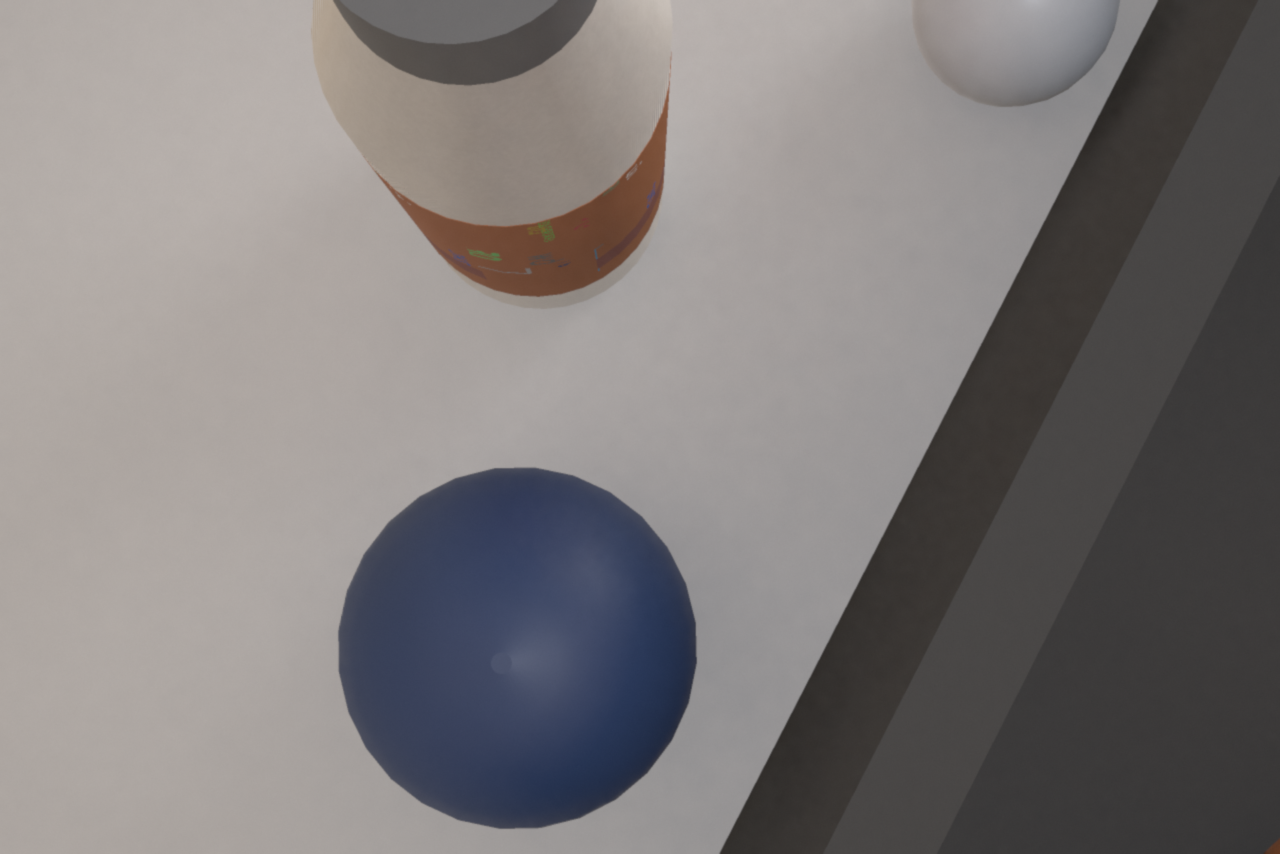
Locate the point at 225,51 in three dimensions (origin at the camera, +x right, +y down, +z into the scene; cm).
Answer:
(-7.6, -6.9, 26.2)

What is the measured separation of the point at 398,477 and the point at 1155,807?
0.480ft

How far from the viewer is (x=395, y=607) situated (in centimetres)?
20.5

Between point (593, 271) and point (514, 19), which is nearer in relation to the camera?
point (514, 19)

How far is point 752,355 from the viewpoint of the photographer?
25.9 cm

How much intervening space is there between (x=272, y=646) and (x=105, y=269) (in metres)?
0.075

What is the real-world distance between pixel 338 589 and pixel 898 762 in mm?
116

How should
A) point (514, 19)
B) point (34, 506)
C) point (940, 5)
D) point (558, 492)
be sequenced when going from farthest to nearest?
point (34, 506)
point (940, 5)
point (558, 492)
point (514, 19)

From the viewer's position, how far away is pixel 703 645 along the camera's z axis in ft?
0.837

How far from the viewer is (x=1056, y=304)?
0.212 meters

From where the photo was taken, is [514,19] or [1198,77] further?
[1198,77]

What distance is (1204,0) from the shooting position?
220 mm

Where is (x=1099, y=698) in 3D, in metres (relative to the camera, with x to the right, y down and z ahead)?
(0.081, 0.048, 0.252)

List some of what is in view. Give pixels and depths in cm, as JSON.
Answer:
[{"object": "ball", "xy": [517, 648], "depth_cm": 19.9}]

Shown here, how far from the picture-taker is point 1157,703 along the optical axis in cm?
25.1

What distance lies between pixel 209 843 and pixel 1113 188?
0.188 m

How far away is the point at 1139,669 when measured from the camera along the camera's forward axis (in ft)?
0.826

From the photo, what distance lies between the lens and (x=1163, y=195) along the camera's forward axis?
184mm
